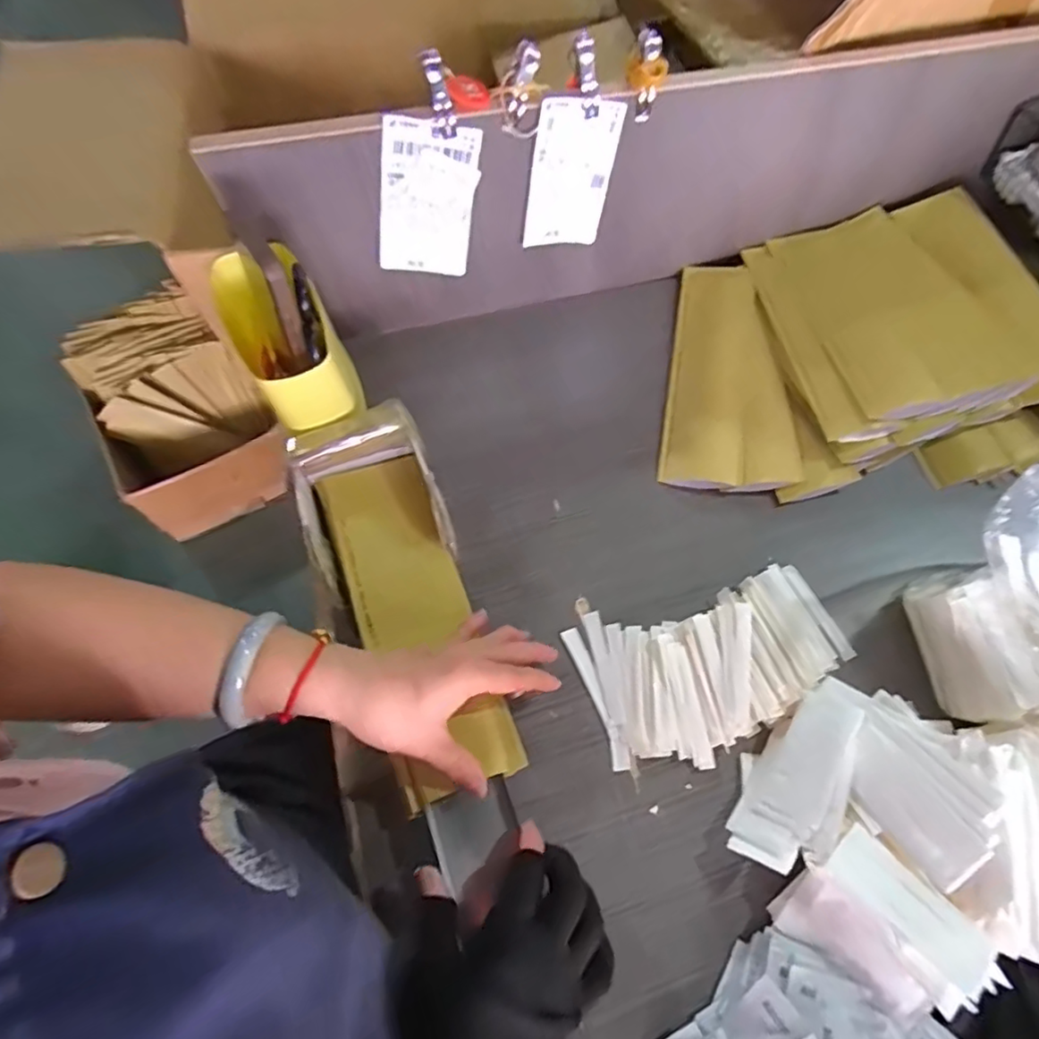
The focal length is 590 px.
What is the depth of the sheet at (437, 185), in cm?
50.6
